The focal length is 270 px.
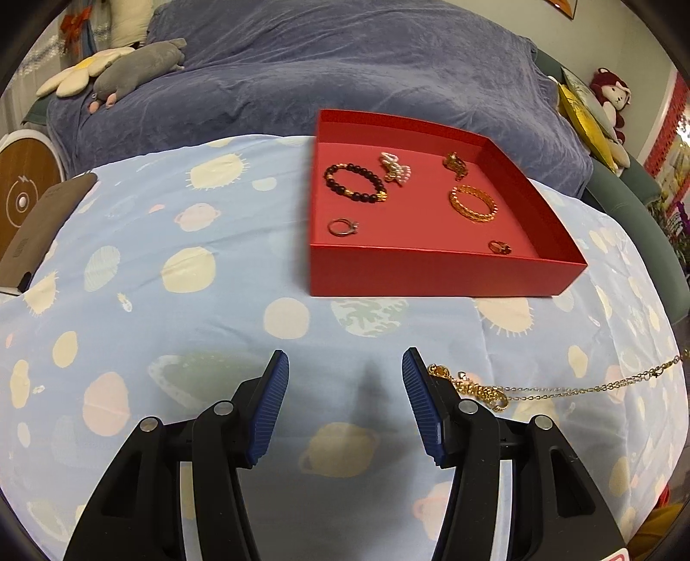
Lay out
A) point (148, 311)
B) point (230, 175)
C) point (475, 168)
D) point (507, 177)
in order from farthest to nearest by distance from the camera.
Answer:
point (475, 168)
point (507, 177)
point (230, 175)
point (148, 311)

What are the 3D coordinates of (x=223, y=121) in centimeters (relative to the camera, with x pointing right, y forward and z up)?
(-34.6, 58.3, 47.1)

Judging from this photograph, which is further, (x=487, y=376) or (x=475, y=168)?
(x=475, y=168)

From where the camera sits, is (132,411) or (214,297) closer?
(132,411)

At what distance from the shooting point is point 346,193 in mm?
241

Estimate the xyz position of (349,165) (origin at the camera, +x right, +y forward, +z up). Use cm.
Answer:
(0.3, 26.8, 13.5)

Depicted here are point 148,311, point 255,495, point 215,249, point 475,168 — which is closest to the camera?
point 255,495

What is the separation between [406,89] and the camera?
1.962 feet

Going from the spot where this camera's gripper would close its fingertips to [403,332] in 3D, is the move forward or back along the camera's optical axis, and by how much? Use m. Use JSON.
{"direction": "forward", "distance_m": 0.040}

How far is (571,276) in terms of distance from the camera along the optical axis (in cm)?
17.5

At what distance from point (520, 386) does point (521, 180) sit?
0.768ft

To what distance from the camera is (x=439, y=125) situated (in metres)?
0.287

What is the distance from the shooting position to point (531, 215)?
23.9 centimetres

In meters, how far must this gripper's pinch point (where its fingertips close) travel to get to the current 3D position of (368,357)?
0.031

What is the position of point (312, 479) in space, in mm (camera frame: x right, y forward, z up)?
(-17, 112, -98)

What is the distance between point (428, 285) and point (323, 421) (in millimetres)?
109

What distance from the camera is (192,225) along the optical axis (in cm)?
19.9

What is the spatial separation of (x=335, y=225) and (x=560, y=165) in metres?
1.073

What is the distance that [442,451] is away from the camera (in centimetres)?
6.4

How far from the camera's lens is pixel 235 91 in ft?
1.770

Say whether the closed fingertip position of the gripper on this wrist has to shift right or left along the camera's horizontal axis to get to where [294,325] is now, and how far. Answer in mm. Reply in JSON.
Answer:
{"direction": "left", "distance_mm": 32}

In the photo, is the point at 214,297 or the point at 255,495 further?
the point at 214,297

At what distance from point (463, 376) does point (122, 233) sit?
312 millimetres

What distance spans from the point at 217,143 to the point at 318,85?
0.476m

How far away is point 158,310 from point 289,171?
0.610ft

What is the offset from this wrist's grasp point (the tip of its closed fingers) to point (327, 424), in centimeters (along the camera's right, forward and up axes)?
(-1.0, 0.1, -3.8)

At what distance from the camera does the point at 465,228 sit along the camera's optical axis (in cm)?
24.0
